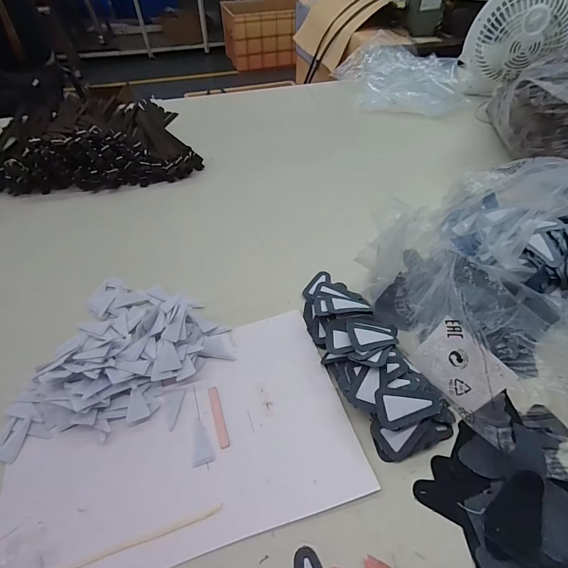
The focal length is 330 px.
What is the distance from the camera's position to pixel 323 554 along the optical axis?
0.301m

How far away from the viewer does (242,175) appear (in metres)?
0.785

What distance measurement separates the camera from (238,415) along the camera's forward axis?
38.6cm

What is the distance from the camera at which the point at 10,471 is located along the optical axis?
34.9cm

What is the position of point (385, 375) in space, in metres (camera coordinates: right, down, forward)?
(0.114, 0.104, 0.369)

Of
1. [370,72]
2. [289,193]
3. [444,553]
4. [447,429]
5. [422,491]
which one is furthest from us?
[370,72]

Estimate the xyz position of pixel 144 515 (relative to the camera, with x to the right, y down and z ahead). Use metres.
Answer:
(-0.137, 0.227, 0.320)

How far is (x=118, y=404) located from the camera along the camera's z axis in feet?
1.266

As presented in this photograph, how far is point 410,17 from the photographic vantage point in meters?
1.185

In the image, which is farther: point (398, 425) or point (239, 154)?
point (239, 154)

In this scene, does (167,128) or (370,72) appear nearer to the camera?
(167,128)

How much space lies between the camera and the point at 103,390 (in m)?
0.384

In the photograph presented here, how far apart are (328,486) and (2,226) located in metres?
0.714

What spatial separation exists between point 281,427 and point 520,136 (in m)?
0.762

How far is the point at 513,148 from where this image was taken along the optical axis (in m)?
0.726

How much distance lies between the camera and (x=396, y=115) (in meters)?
0.939

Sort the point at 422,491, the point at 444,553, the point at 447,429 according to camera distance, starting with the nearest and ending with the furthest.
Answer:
the point at 444,553 → the point at 422,491 → the point at 447,429

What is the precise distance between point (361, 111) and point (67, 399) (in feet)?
3.260

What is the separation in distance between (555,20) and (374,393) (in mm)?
1073

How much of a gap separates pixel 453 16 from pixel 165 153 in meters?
1.253

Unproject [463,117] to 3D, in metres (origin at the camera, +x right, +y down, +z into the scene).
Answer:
(0.509, -0.472, 0.926)

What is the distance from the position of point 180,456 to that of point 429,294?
1.183 feet

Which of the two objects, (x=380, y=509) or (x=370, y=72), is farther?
(x=370, y=72)
